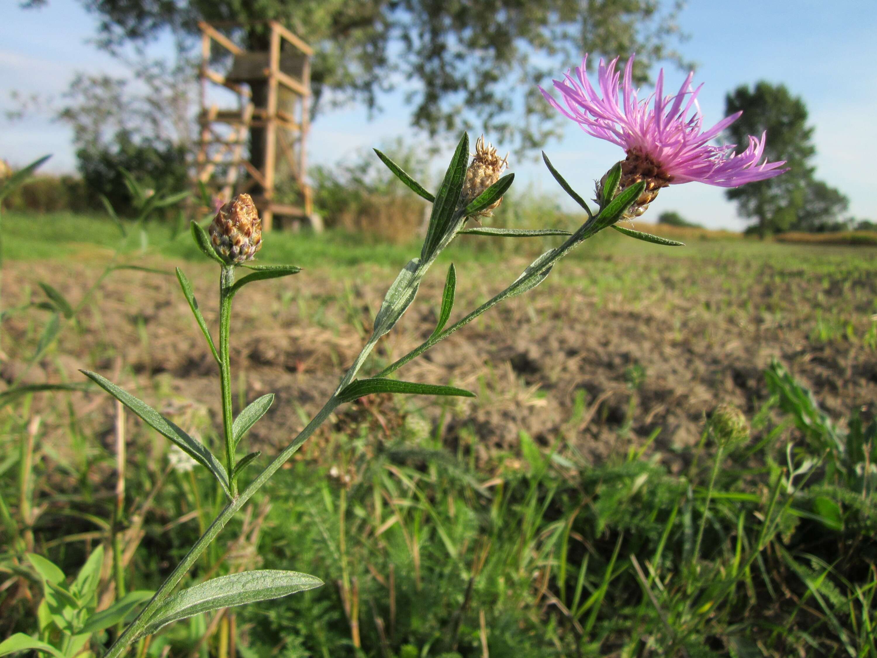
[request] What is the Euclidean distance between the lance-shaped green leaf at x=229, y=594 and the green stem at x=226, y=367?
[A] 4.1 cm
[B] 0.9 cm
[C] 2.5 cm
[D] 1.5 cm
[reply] [A]
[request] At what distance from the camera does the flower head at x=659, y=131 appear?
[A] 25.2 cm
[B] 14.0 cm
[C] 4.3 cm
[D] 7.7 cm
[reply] [B]
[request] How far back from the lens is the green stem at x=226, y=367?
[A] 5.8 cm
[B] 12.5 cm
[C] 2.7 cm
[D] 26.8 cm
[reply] [B]
